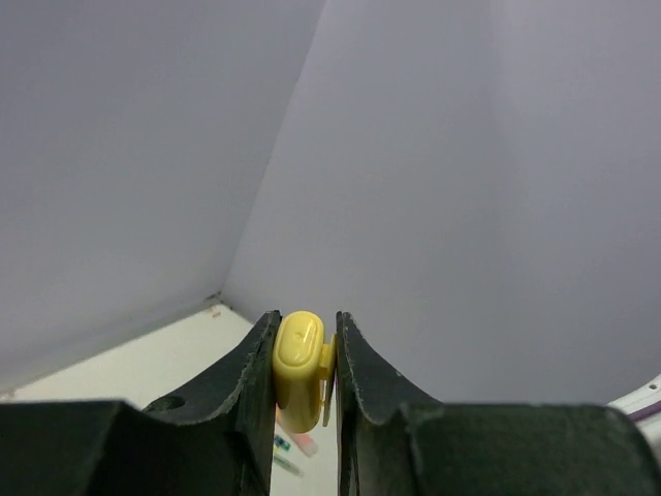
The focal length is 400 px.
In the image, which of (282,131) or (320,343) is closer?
(320,343)

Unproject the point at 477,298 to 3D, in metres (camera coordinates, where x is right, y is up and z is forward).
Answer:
(0.268, -0.089, 0.765)

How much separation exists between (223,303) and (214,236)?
21.7 centimetres

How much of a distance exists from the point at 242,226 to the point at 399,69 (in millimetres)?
478

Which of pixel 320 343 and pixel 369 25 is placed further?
pixel 369 25

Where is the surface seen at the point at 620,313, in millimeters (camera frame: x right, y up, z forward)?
(480, -106, 675)

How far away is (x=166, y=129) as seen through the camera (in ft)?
1.97

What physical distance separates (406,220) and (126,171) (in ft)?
1.63

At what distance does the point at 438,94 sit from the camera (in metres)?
0.74

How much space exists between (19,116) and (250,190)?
494 millimetres

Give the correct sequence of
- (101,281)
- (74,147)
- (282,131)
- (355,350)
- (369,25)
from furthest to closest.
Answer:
1. (282,131)
2. (369,25)
3. (101,281)
4. (74,147)
5. (355,350)

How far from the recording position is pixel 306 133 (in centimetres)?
85.8

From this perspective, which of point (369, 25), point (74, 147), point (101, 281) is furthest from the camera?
point (369, 25)

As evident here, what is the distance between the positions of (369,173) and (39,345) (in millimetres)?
627

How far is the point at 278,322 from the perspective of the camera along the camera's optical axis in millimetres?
129

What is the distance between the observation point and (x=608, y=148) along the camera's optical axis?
0.65m

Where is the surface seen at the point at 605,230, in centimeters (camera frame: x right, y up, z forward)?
(44.8, 3.4, 66.5)

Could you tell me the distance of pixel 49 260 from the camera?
0.53 meters

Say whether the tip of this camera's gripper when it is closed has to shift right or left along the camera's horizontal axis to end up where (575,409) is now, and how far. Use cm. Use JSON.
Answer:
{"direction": "right", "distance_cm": 2.9}

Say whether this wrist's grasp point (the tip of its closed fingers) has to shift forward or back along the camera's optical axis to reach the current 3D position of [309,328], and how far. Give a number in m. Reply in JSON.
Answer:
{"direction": "back", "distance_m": 0.031}

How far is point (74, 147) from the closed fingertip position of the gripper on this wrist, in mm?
487

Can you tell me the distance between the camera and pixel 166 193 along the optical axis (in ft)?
2.19

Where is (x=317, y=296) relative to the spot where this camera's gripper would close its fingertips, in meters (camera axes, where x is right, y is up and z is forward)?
(-0.035, -0.076, 0.751)

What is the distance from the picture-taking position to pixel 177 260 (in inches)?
30.73

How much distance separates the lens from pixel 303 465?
2.024ft

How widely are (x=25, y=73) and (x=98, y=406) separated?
0.52 metres

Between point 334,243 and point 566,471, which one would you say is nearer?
point 566,471
